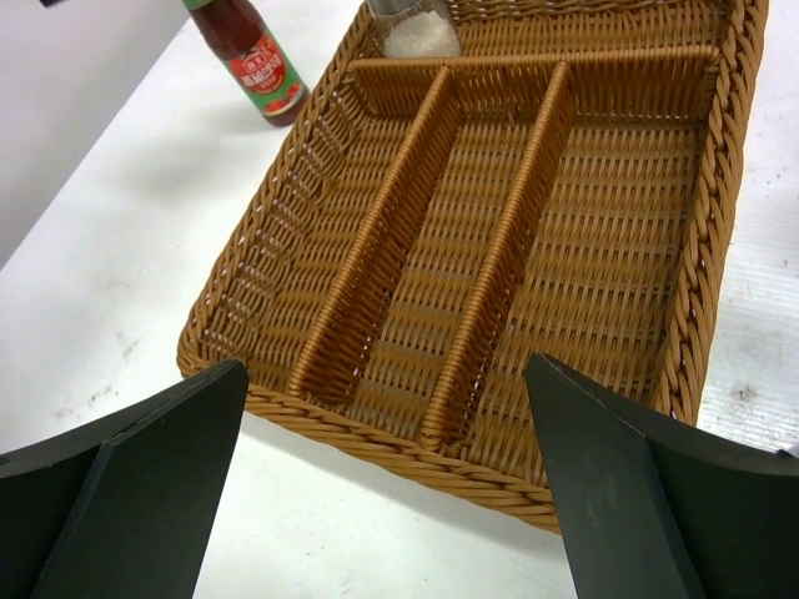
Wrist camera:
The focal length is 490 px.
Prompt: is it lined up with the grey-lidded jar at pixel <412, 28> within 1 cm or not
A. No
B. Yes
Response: A. No

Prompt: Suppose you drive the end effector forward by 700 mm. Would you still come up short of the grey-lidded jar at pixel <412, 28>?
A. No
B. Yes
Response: A. No

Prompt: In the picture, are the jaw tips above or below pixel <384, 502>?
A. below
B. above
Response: B. above

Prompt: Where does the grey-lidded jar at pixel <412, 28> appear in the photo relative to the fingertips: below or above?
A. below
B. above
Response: B. above

